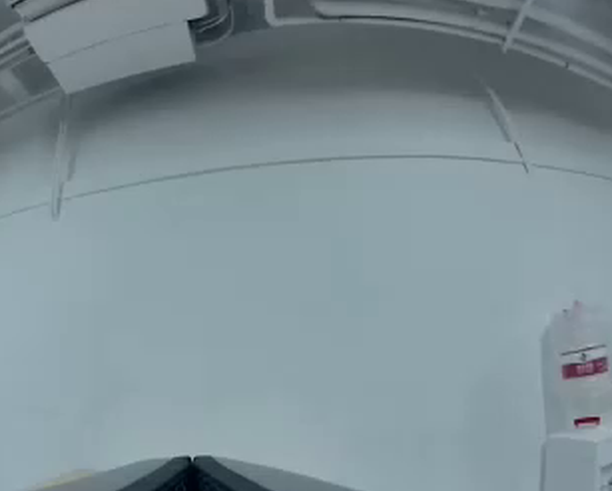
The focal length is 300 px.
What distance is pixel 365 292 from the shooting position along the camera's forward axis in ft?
3.878

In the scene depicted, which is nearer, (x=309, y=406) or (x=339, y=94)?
(x=309, y=406)

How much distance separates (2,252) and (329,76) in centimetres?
199.9

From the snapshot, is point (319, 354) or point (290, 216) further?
point (290, 216)

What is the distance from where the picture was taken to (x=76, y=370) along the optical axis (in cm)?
90.2

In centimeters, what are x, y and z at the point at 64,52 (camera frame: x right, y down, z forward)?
(-107.2, -103.7, 110.0)

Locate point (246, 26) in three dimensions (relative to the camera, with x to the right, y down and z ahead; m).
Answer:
(-0.280, -1.383, 1.757)

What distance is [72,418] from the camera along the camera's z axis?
32.30 inches

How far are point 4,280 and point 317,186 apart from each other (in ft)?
5.200

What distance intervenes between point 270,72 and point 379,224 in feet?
3.405

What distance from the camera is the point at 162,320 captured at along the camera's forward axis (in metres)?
1.035

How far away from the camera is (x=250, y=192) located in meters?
1.300

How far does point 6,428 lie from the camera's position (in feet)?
2.385

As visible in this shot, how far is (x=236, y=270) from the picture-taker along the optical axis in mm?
1153

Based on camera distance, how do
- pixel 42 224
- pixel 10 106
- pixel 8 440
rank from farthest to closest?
1. pixel 10 106
2. pixel 42 224
3. pixel 8 440

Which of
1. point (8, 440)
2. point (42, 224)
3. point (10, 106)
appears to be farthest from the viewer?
point (10, 106)

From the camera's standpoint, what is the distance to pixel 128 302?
104.3cm

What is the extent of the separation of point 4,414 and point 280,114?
1966 mm

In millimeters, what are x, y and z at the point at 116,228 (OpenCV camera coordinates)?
(-818, -105, 1165)

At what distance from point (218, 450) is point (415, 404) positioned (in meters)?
0.733

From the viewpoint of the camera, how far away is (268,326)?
1082 mm

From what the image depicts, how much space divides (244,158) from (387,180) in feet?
2.093

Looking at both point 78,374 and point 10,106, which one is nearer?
point 78,374
